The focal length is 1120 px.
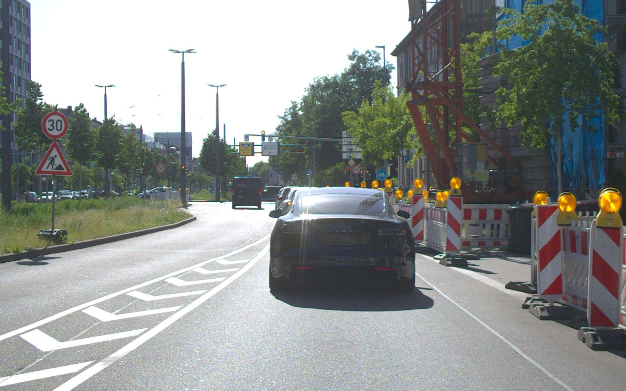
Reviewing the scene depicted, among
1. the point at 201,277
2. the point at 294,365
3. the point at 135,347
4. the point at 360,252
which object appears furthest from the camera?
the point at 201,277

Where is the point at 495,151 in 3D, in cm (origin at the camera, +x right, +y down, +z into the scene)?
(505, -109, 3054)

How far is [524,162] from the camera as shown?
3124 cm

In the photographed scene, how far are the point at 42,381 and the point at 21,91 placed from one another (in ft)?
112

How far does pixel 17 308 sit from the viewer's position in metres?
13.1

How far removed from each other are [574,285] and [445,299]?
263 cm

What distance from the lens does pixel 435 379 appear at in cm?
868

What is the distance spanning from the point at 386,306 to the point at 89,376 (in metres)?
5.64

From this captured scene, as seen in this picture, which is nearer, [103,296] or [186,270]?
[103,296]

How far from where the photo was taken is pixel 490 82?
33.1 m

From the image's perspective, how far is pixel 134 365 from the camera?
30.6 feet

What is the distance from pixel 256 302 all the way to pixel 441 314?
2396mm

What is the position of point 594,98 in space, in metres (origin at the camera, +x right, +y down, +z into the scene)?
(7.07, -2.31, 27.88)

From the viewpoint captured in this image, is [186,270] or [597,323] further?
[186,270]

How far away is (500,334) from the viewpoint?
11307mm

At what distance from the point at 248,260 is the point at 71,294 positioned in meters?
7.12

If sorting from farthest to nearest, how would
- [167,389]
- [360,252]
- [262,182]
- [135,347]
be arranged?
[262,182] → [360,252] → [135,347] → [167,389]

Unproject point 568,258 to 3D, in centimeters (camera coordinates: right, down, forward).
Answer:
(292, 76, 1265)

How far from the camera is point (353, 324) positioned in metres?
12.1

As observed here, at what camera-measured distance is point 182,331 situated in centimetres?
1133

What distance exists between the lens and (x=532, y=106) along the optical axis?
2731cm

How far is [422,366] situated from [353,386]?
1.00m
